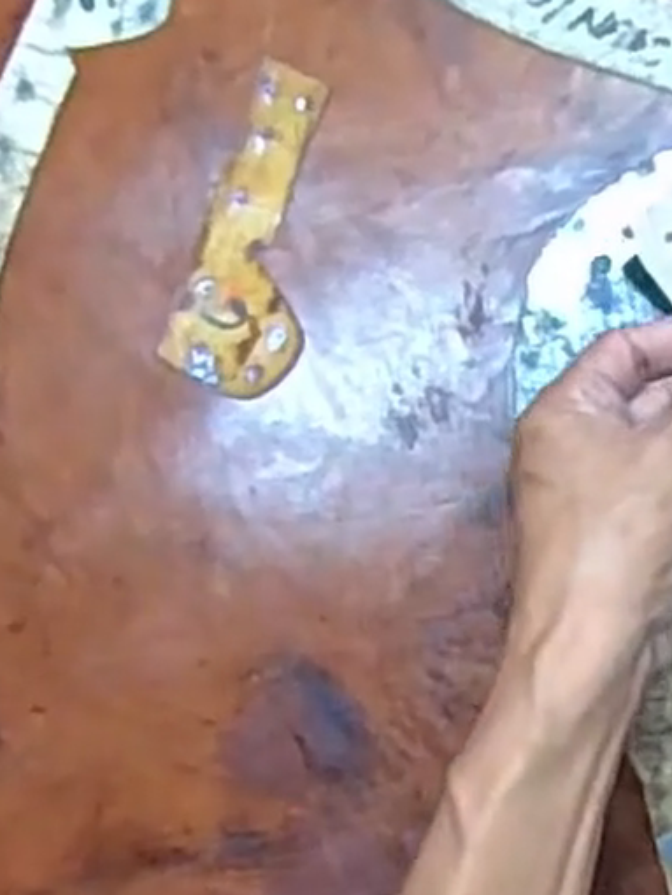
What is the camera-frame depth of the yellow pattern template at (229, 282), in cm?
46.9
